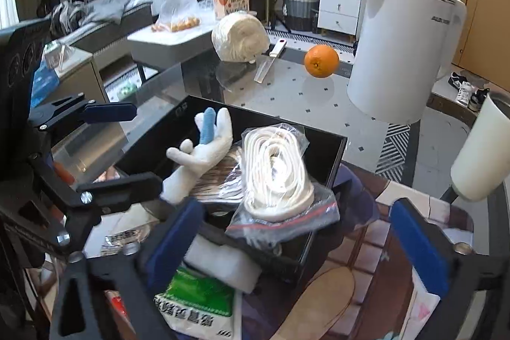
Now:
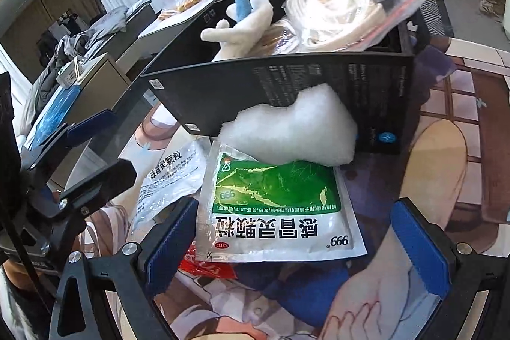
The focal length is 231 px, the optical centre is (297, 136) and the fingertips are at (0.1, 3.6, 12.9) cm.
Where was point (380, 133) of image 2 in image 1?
[281, 277]
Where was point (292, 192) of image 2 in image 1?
[203, 296]
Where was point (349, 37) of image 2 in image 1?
[276, 217]
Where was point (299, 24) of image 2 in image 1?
[247, 173]
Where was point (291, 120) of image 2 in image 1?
[213, 259]
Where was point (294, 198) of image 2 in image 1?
[203, 300]
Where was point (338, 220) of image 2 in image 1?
[227, 321]
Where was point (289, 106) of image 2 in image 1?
[216, 246]
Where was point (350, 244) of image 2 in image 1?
[231, 337]
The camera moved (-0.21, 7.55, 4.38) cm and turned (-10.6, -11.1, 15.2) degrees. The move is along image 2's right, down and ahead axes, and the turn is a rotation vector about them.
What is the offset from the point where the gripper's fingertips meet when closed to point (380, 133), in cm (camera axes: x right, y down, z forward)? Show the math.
Match in image 1: (281, 277)
Lens distortion: too large to triangulate
Depth by eye ~ 12.2 cm
Right of the camera ~ 4.6 cm
Down from the camera ~ -0.1 cm
Offset = (right, down, depth) - fingertips = (4.6, -0.1, 12.2) - (0.1, 3.6, 12.9) = (4.5, -3.7, -0.7) cm
Is that point where the fingertips would close? no
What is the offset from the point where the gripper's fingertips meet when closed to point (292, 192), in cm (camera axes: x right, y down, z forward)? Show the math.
Match in image 1: (203, 296)
Lens distortion: too large to triangulate
Depth by eye ~ 11.6 cm
Right of the camera = (x - centre x) * depth / focal length = (292 - 297) * 11.6 / 231 = -0.3 cm
Down from the camera = (y - centre y) * depth / focal length = (192 - 136) * 11.6 / 231 = 2.8 cm
Offset = (right, down, depth) - fingertips = (-0.3, 2.8, 11.6) - (0.1, 3.6, 12.9) = (-0.4, -0.8, -1.3) cm
Is that point where the fingertips would close? maybe
